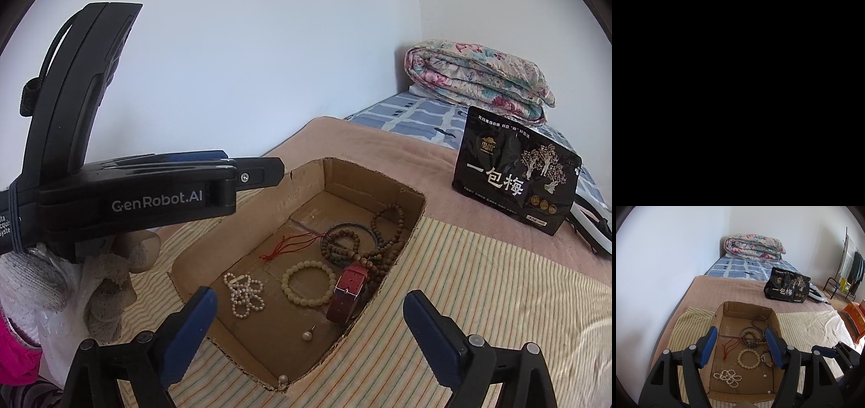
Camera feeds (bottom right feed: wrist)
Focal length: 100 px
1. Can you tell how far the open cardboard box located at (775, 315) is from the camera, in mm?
279 mm
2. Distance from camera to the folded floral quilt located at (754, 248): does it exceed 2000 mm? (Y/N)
N
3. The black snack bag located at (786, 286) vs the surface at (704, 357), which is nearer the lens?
the surface at (704, 357)
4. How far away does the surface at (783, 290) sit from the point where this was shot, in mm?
417 mm
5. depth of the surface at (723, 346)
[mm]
240 mm
